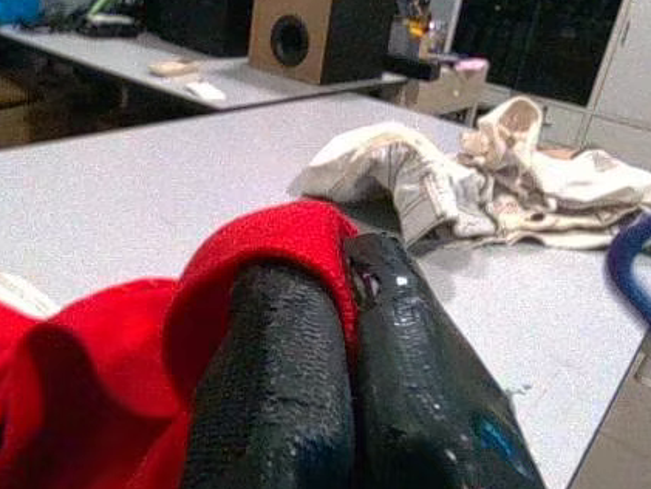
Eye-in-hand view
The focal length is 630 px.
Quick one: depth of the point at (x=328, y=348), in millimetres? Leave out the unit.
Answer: 65
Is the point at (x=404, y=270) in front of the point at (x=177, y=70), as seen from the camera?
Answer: Yes
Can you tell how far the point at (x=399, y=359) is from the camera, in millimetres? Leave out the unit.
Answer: 66
